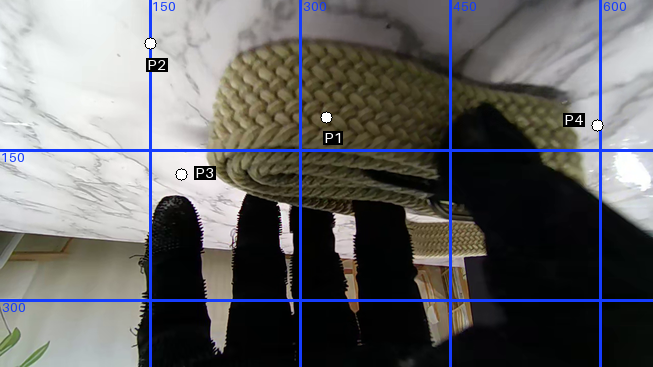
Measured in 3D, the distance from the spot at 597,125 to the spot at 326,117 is 12.4 centimetres.
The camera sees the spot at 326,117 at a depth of 6.8 centimetres.
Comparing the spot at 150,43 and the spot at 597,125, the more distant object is the spot at 597,125.
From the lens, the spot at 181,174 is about 17.3 centimetres away.
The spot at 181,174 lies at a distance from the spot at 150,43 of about 10.5 centimetres.
